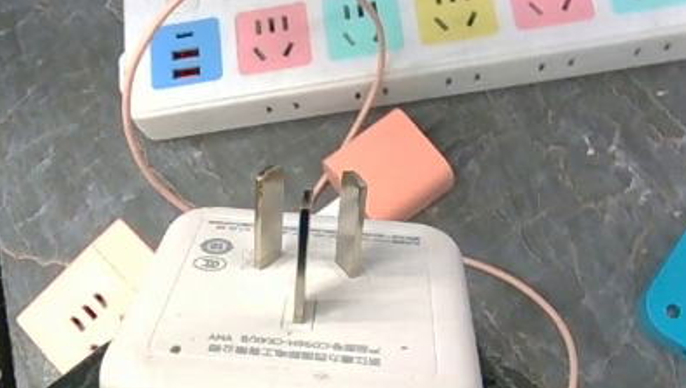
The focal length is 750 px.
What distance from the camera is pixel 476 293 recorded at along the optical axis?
0.334m

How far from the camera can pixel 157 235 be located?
14.18 inches

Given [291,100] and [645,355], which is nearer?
[645,355]

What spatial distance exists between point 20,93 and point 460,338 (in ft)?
1.143

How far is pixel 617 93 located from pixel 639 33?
3.2cm

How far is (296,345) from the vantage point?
0.109 m

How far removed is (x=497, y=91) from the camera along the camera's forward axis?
1.208 feet

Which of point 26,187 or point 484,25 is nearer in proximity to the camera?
point 484,25

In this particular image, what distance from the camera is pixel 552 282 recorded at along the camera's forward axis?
0.333 meters

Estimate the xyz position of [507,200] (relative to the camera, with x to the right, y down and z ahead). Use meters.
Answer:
(0.074, 0.004, 0.348)

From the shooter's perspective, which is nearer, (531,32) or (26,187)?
(531,32)

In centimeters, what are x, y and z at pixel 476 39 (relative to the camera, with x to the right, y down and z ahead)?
(5.8, -6.8, 34.5)

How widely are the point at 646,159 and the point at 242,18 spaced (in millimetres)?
196

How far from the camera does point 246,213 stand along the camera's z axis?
0.468 feet

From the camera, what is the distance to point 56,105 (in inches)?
15.44

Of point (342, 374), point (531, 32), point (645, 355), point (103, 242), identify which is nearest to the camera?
point (342, 374)

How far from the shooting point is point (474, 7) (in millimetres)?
350

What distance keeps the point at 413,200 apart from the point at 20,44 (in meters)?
0.237

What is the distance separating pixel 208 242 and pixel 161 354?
3.1 centimetres

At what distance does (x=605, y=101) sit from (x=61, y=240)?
0.268 m

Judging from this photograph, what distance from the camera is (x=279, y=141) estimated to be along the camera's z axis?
371 millimetres

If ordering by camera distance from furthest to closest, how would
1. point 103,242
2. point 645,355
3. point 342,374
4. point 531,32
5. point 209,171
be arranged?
point 209,171
point 531,32
point 645,355
point 103,242
point 342,374

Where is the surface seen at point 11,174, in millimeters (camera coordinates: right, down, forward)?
(-171, -10, 381)
